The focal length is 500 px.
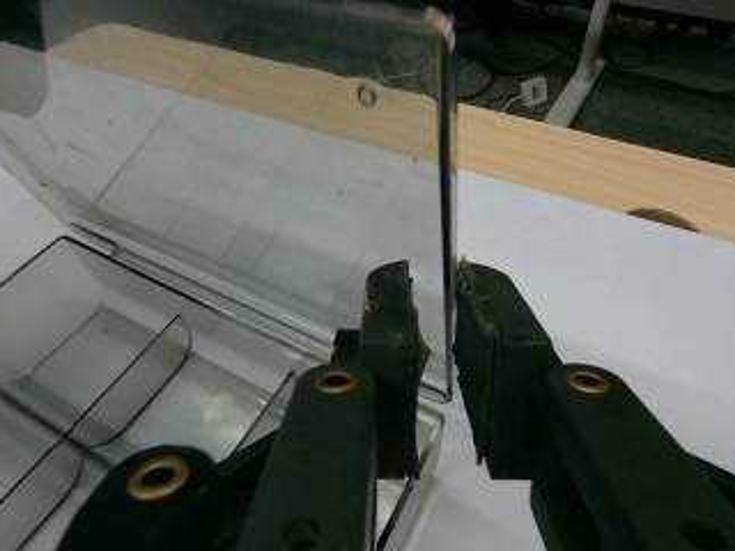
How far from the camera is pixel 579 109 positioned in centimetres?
139.7

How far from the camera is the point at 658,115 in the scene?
1.350 meters

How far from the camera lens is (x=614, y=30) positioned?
5.431 feet

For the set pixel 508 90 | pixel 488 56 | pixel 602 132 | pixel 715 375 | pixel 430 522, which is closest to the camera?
pixel 430 522

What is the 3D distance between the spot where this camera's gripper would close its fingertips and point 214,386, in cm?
13.8

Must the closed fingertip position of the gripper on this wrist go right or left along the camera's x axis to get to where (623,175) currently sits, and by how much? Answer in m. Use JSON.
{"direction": "right", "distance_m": 0.151}

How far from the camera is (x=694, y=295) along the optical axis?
0.737ft

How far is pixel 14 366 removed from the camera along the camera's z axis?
223 millimetres

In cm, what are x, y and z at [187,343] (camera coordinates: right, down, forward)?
(-7.9, 3.0, 22.3)

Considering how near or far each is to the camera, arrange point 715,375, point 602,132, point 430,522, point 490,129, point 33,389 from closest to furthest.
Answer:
1. point 430,522
2. point 715,375
3. point 33,389
4. point 490,129
5. point 602,132

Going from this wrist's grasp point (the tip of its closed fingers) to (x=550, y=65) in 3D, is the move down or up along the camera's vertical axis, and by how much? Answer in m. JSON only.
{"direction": "up", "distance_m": 0.663}

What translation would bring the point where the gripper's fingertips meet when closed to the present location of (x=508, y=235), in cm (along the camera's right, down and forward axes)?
(6.0, -2.7, 14.7)

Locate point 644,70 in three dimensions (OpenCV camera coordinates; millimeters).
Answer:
(857, -637, 1493)

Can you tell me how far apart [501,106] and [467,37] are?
0.411 m

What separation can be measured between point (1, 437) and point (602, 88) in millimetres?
1632

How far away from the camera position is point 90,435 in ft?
0.626

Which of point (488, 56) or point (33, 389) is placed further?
point (488, 56)

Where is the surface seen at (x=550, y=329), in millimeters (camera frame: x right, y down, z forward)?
(82, 24, 220)

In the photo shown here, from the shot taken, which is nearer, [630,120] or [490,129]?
[490,129]

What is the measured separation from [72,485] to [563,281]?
8.84 inches

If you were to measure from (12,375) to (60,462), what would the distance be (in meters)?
0.063

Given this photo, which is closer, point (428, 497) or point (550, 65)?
point (428, 497)

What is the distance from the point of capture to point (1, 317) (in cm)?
20.8

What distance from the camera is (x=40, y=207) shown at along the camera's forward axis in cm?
30.5

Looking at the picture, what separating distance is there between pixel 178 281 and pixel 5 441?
0.324ft

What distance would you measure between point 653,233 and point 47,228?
1.093 feet

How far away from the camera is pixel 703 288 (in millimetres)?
226
